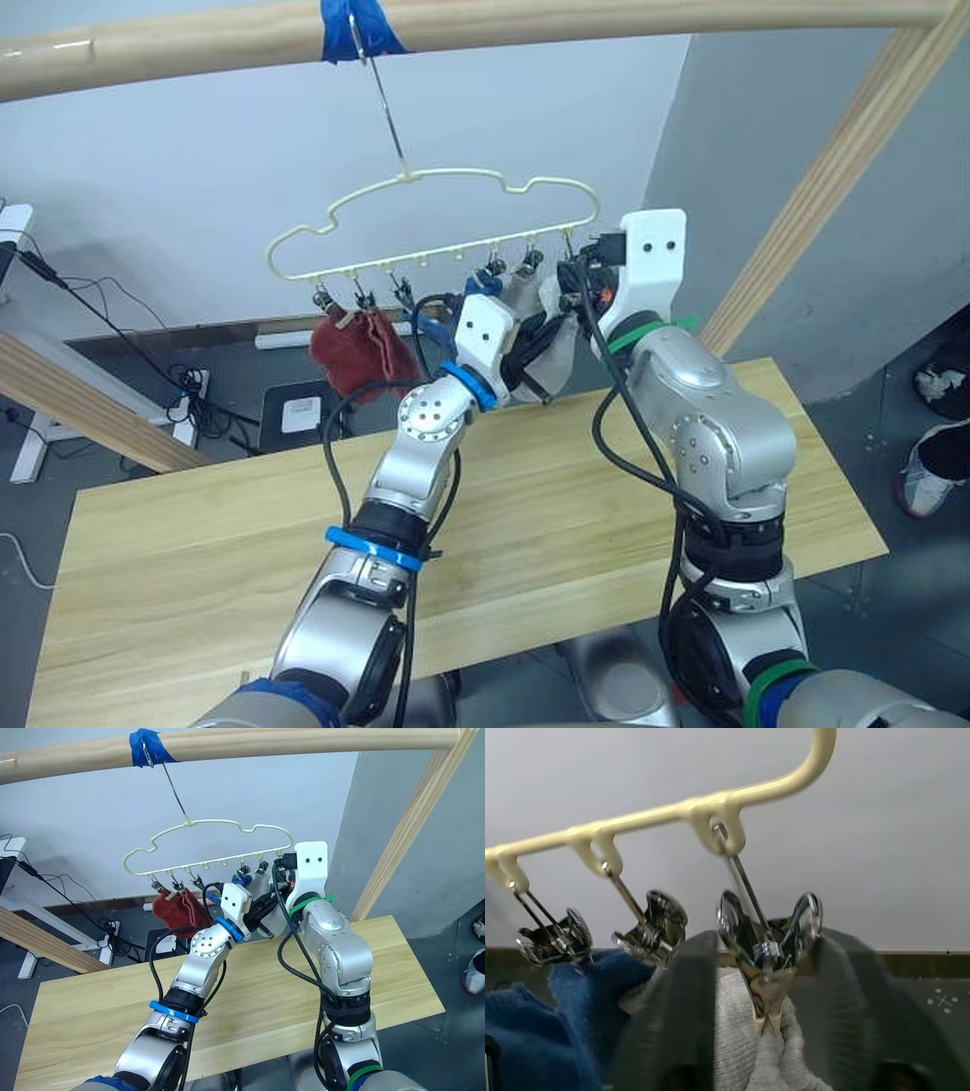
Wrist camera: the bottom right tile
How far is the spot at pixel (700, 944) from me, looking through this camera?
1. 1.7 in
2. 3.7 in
2

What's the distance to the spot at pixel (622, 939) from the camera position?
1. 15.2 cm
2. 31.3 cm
1

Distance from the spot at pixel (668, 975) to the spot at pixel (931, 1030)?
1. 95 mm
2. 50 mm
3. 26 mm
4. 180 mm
2

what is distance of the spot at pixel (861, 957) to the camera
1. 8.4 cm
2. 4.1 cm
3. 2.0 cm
1

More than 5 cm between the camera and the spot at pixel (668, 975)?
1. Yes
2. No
1

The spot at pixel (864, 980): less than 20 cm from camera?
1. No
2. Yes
2

